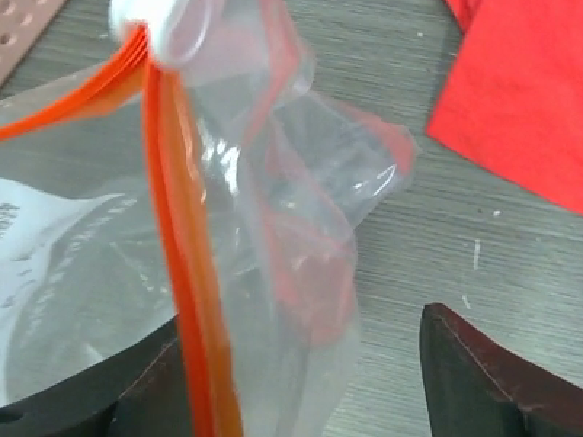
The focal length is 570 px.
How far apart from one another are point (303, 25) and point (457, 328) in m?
0.251

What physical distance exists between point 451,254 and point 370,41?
0.419 ft

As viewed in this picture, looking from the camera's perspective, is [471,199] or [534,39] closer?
[534,39]

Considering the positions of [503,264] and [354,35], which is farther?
[354,35]

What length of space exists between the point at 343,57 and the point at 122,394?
270mm

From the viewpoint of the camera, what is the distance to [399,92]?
318 millimetres

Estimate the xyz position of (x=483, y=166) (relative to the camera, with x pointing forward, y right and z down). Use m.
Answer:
(0.308, 0.105, -0.029)

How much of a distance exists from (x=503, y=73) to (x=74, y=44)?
0.812ft

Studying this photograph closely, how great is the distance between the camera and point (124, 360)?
0.104 m

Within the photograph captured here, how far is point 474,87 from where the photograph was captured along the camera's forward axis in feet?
0.968

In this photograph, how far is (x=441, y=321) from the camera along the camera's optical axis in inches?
4.90

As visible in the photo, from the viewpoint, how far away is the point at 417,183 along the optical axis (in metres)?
0.313

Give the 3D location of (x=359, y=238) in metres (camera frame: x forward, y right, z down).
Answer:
(0.317, 0.038, 0.011)

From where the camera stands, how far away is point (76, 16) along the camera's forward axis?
1.159 ft

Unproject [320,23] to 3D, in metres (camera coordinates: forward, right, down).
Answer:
(0.328, 0.017, -0.110)

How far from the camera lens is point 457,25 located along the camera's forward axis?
31.5 centimetres

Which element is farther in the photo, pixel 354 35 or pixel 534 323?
pixel 354 35

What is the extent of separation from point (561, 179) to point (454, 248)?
0.068 m

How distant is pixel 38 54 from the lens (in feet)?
1.168

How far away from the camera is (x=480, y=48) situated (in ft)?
0.943

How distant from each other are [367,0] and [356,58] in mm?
33
